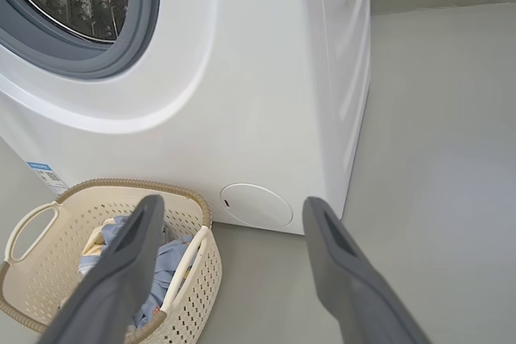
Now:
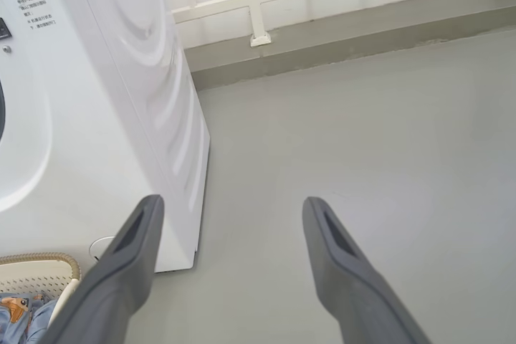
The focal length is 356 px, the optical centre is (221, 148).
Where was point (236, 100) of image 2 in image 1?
[405, 36]
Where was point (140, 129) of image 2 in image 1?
[326, 55]
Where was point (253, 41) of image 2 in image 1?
out of view
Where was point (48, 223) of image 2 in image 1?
[185, 153]
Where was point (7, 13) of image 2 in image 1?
out of view
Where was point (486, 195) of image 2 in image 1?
out of view
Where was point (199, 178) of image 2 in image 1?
[357, 129]
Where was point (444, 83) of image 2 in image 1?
out of view
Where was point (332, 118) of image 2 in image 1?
out of view
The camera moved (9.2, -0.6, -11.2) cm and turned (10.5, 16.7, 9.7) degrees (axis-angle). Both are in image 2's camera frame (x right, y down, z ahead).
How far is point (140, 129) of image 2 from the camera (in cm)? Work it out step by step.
In image 1: (326, 55)
Lens distortion: small
Corrected for the turn = (326, 55) rotated by (-10.5, -16.7, -9.7) degrees = (207, 118)
Shift in x = 207 − 140 = 67 px
Pixels from centre = 207 − 221 = -14 px
Depth = (focal length × move right − pixels from centre × move ahead) / shift = (356 × 9.2 − (-14) × (-11.2)) / 67 = (3275.2 − 156.8) / 67 = 3118.4 / 67 = 46.5 cm
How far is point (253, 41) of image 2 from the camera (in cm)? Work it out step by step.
In image 1: out of view, so can't triangulate
Depth by eye ≈ 117.1 cm
